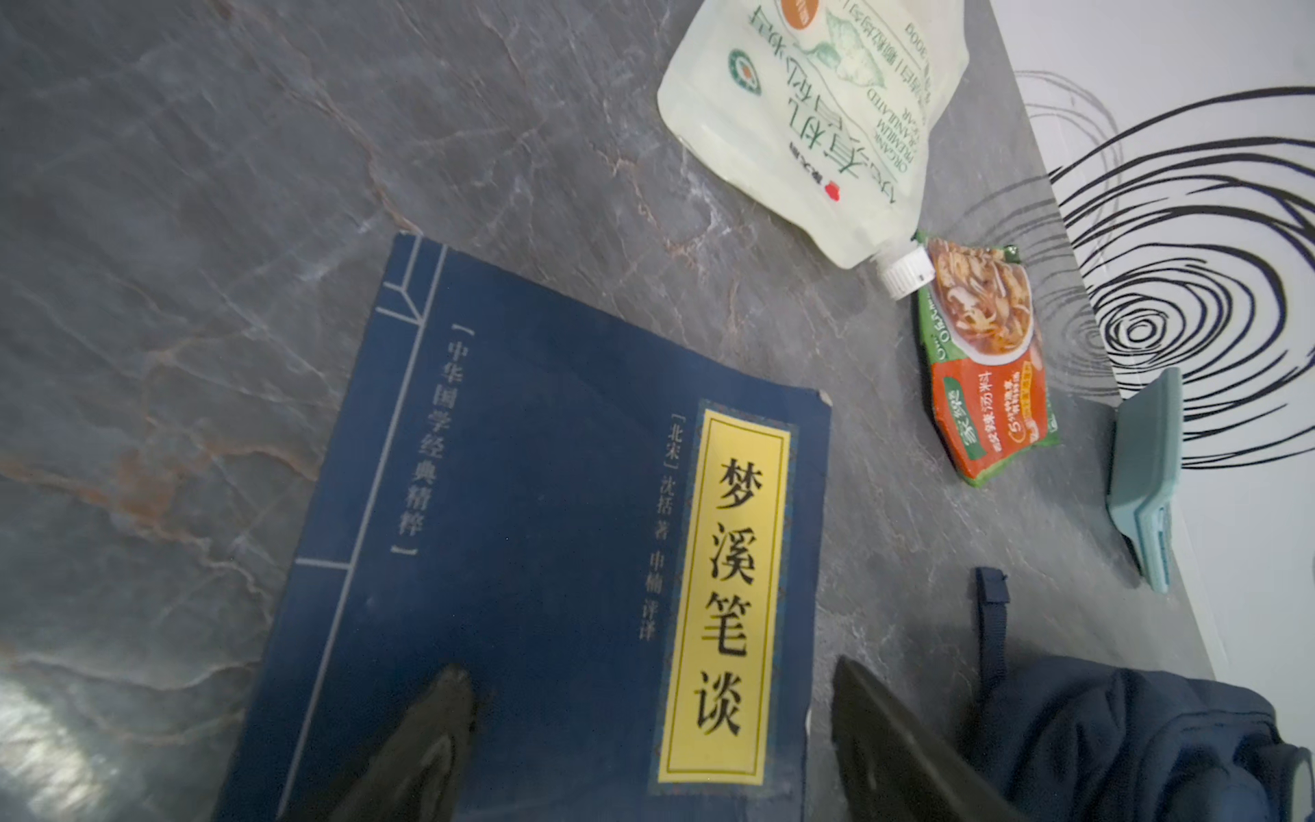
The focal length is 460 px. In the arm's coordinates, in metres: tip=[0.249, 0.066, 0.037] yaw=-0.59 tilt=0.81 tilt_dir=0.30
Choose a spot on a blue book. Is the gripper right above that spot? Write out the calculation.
Blue book: at (564, 529)
Where the gripper would land: (591, 648)
Error right in the picture ≈ -0.007 m
Error up in the picture ≈ 0.028 m
Picture right, in the arm's axes = (cos(yaw), sin(yaw)) = (cos(-0.59), sin(-0.59)) = (0.831, -0.556)
Picture up, in the arm's axes = (-sin(yaw), cos(yaw)) = (0.556, 0.831)
Move = error right × picture right + error up × picture up = -0.007 × (0.831, -0.556) + 0.028 × (0.556, 0.831) = (0.010, 0.027) m
Goal = tip + move = (0.249, 0.066) + (0.010, 0.027) = (0.259, 0.093) m
Distance to move = √(0.010² + 0.027²) = 0.029 m
Lined up (within 0.02 m)? 0.029 ≥ 0.02, so no
